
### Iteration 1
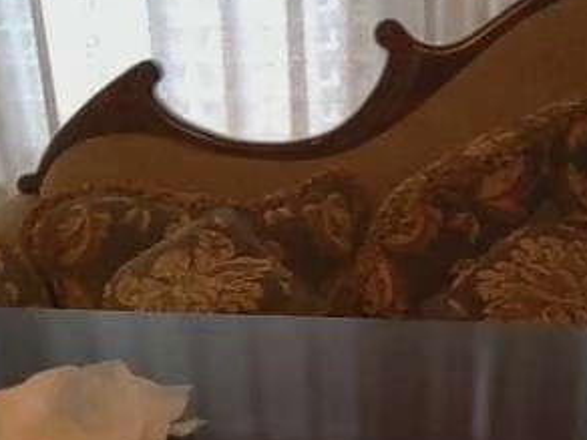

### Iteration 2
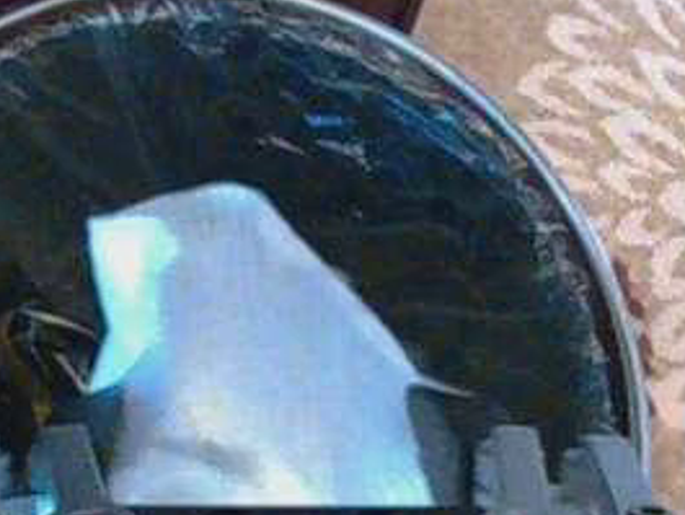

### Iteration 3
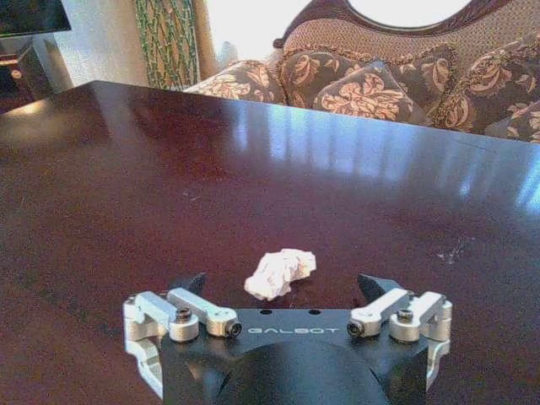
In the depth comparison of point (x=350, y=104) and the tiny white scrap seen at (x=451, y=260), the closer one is the tiny white scrap seen at (x=451, y=260).
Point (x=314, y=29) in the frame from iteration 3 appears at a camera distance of one hundred fifty-four centimetres.
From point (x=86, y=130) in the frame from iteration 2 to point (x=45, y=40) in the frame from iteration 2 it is five centimetres.
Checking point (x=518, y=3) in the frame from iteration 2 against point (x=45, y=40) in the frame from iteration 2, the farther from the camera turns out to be point (x=518, y=3) in the frame from iteration 2.
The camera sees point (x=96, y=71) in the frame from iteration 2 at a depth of twenty-nine centimetres.
